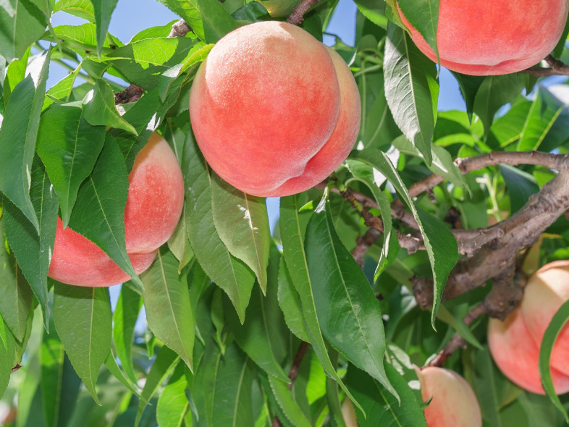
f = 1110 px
Would the small green leaf seen at (83, 328) make it through a 2 in-wide passage?
Yep.
Find the distance between the green leaf seen at (345, 299) and the camera. Reply in plain English.
The distance between the lens and the green leaf seen at (345, 299) is 20.8 in.
Along the viewing direction, how far away is the small green leaf seen at (83, 328)? Reply in plain English.
The small green leaf seen at (83, 328) has a depth from the camera of 21.6 in.
